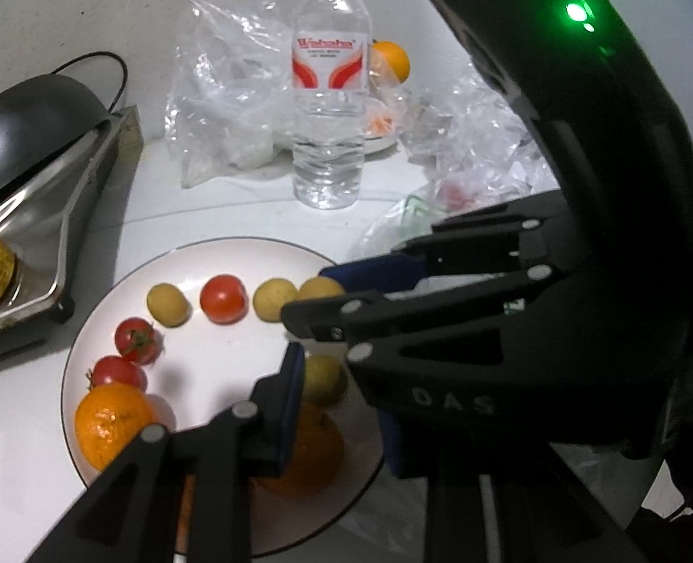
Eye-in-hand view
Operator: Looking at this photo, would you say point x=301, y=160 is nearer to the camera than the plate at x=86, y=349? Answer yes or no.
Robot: No
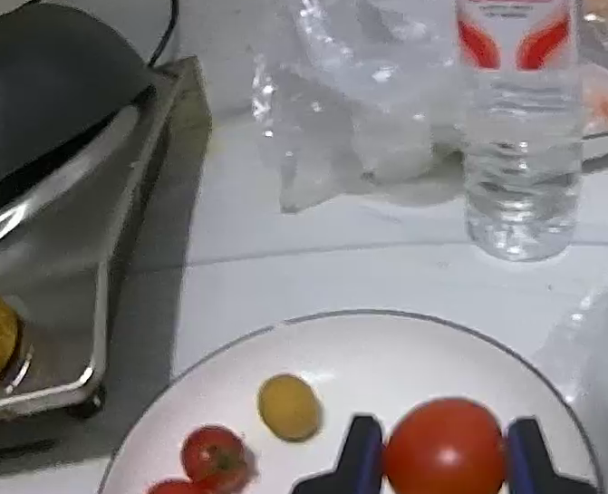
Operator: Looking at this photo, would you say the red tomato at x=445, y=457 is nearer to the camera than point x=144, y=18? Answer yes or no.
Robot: Yes
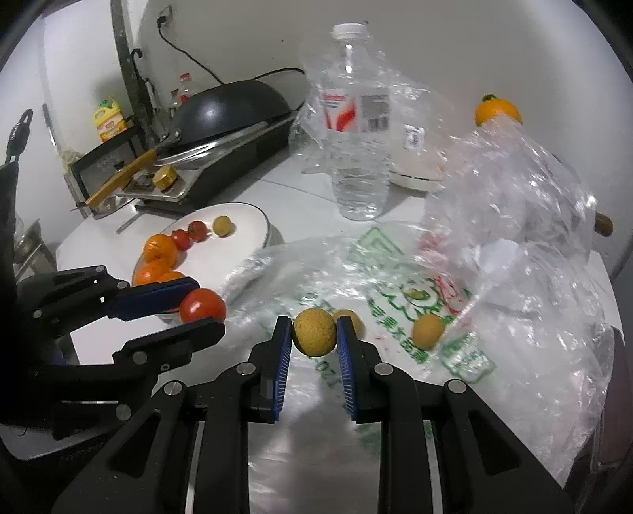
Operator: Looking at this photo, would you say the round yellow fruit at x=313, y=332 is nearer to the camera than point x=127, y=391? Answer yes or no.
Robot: No
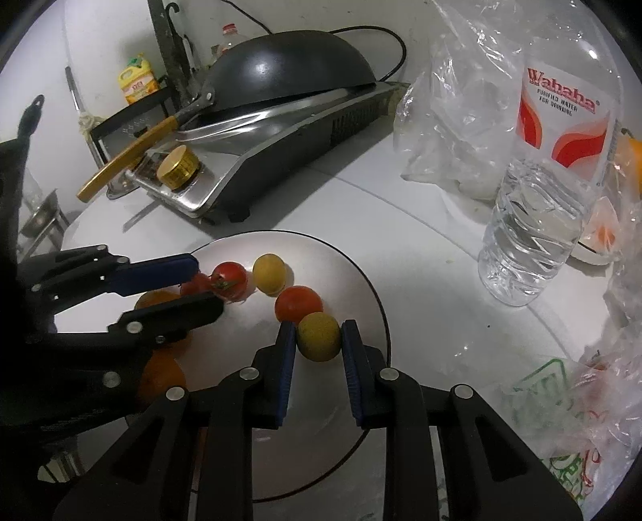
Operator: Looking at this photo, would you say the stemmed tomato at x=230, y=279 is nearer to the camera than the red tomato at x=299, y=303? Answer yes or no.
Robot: No
